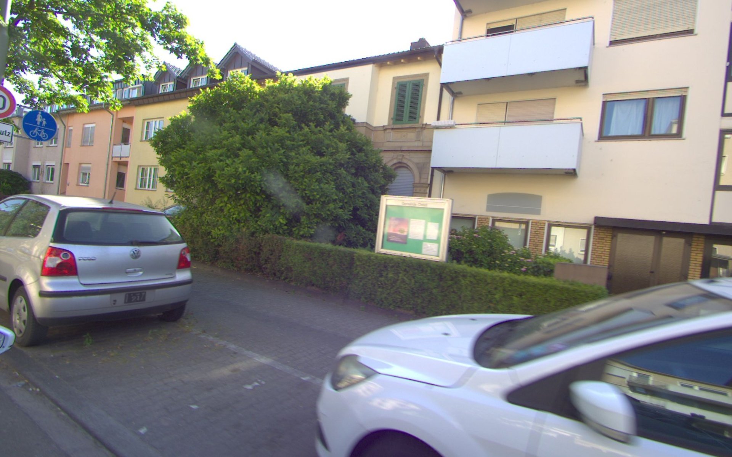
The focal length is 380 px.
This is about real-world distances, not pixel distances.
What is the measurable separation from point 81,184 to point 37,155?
10.1 metres

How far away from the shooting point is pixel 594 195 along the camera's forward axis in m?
11.2

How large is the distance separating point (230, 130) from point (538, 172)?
902cm

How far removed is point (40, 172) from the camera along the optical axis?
33954 millimetres

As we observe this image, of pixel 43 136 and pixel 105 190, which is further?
pixel 105 190

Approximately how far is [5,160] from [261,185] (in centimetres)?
4423

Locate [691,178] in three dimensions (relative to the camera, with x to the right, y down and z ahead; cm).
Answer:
(864, -156, 1002)

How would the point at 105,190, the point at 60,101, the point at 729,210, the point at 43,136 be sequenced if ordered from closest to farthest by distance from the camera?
1. the point at 43,136
2. the point at 729,210
3. the point at 60,101
4. the point at 105,190

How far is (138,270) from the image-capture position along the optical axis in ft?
13.4

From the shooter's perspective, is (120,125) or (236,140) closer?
(236,140)

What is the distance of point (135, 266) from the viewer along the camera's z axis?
4.04 metres

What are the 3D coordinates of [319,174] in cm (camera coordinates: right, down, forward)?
(-105, -135, 820)

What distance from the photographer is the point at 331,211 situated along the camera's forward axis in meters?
8.37

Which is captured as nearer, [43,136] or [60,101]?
[43,136]

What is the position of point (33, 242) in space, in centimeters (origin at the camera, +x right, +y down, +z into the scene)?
(-320, 3, 361)

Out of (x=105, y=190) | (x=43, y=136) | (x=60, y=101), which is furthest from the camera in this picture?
(x=105, y=190)

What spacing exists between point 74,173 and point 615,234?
119ft

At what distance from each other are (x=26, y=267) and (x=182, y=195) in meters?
6.06

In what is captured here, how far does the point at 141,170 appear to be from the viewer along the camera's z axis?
25.1 meters

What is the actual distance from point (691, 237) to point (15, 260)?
13675 millimetres

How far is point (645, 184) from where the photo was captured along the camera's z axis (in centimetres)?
1056

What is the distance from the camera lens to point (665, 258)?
10.3m

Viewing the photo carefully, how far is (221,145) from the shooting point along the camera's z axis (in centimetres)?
805
